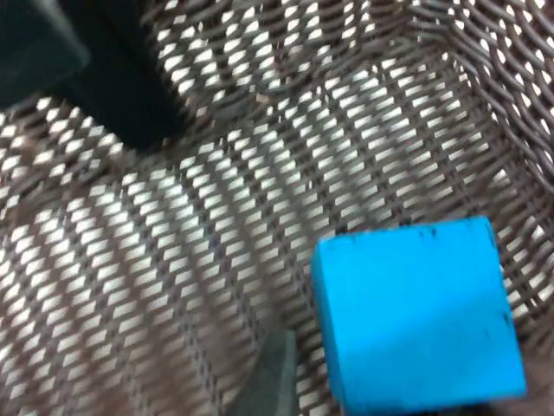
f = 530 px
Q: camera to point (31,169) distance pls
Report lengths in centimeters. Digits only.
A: 21.4
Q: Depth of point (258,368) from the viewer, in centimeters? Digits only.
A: 9.4
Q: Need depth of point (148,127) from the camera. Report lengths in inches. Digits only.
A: 8.0
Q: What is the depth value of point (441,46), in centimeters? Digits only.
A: 23.5
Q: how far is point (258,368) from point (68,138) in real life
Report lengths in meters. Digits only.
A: 0.152
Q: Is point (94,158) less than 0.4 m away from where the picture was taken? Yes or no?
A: Yes.
